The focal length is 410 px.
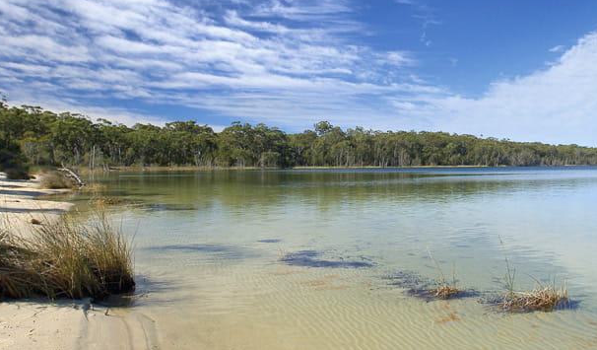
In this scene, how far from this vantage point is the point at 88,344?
4.56 meters

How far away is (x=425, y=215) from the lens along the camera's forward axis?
1748 cm

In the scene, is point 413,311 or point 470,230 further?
point 470,230

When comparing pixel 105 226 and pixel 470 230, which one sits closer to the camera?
pixel 105 226

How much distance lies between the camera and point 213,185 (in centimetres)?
3986

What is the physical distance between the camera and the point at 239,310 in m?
6.54

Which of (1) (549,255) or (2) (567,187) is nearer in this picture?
(1) (549,255)

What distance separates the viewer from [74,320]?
5.13 metres

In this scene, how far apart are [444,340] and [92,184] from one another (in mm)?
37461

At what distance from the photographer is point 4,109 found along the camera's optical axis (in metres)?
76.5

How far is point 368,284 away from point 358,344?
2.67 meters

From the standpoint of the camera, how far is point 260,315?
6312 mm

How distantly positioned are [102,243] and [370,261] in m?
5.67

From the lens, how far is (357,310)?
6.49 m

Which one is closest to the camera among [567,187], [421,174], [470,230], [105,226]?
[105,226]

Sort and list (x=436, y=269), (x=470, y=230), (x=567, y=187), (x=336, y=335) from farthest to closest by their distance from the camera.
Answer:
1. (x=567, y=187)
2. (x=470, y=230)
3. (x=436, y=269)
4. (x=336, y=335)

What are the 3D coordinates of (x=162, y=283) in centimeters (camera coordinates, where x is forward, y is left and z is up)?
(795, 253, -202)

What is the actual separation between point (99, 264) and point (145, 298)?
0.91 metres

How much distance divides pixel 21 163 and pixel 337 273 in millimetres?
53326

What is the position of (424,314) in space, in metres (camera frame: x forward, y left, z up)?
(6.21, -1.90, -2.10)

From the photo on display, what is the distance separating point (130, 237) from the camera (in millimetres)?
12726

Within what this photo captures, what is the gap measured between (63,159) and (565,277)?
3513 inches

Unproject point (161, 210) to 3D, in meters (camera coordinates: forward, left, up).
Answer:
(19.79, 6.37, -1.65)
